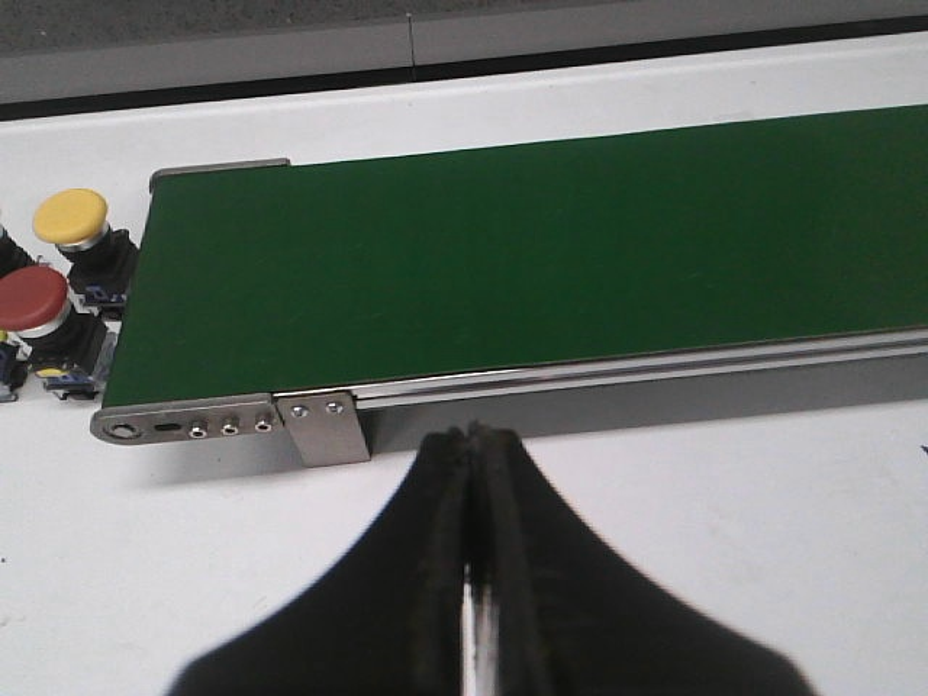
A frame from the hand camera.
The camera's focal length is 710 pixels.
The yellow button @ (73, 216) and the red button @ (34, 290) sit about 2 inches from each other.
